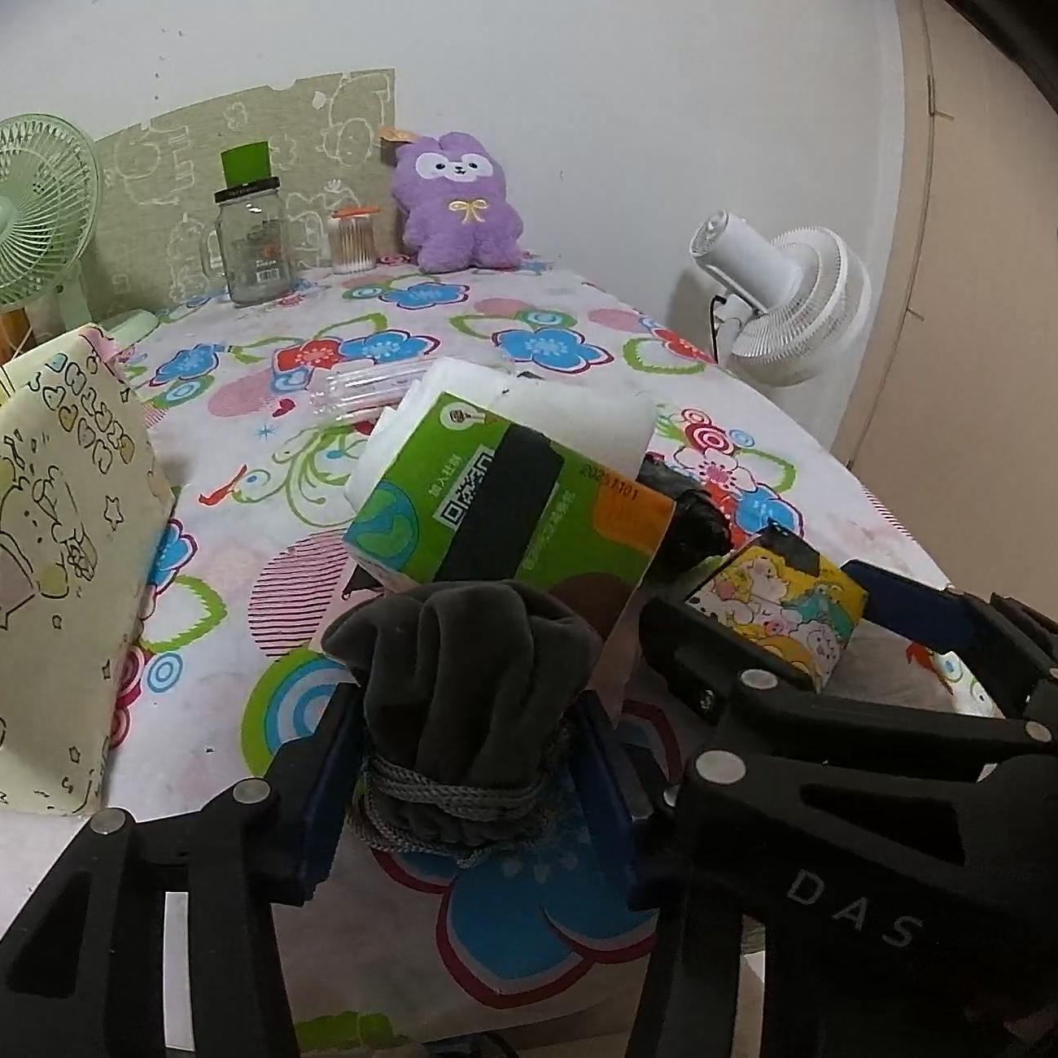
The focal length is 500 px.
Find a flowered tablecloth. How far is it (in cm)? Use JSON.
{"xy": [538, 343], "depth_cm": 32.1}
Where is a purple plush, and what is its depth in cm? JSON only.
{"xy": [457, 204], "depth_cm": 44.3}
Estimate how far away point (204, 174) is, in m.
0.421
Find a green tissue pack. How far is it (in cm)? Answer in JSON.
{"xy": [488, 504], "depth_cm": 12.4}
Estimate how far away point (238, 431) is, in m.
0.256
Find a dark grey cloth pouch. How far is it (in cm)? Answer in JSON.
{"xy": [457, 675], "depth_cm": 9.2}
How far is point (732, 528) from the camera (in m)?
0.187
